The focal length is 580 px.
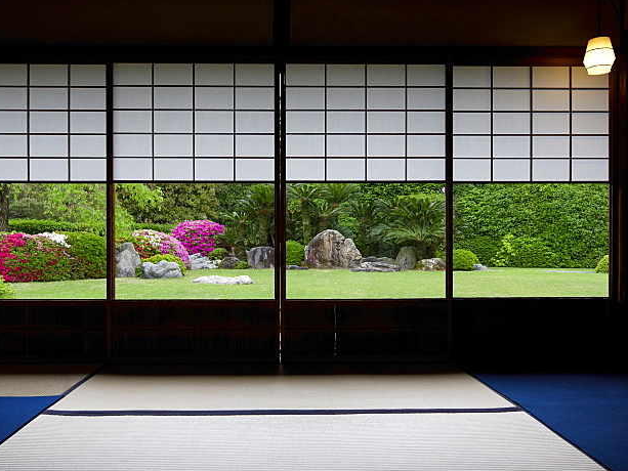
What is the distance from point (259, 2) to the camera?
4539 millimetres

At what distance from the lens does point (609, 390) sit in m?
3.78

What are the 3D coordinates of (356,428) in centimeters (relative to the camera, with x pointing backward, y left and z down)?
(-295, -21, 100)

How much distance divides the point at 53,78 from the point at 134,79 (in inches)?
25.2

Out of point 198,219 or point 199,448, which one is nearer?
point 199,448

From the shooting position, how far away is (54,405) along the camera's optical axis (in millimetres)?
3274

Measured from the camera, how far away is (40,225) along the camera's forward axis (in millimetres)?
11034

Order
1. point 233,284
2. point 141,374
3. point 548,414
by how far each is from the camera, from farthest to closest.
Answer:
point 233,284
point 141,374
point 548,414

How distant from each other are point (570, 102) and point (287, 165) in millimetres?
2345

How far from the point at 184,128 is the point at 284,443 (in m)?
2.87

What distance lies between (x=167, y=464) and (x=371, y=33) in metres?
3.54

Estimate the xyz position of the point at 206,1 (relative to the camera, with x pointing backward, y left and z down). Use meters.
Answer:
(-4.51, 0.84, -1.82)

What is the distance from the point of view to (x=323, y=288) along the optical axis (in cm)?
1202

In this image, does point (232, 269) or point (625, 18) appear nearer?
point (625, 18)

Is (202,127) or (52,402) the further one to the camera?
(202,127)

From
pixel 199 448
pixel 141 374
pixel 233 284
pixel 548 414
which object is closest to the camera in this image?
pixel 199 448

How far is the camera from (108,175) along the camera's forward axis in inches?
178

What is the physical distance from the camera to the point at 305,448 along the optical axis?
263 centimetres

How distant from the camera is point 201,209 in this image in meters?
12.6

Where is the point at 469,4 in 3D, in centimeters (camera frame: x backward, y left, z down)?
(-465, -122, -181)

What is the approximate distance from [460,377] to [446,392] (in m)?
0.47

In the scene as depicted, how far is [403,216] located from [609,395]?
30.6 feet

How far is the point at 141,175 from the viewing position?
4595 millimetres
